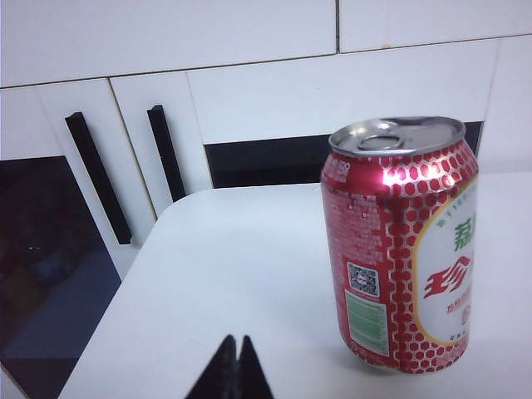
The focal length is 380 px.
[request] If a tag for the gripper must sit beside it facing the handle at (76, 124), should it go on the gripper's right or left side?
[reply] left
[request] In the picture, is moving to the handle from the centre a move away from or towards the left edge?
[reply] towards
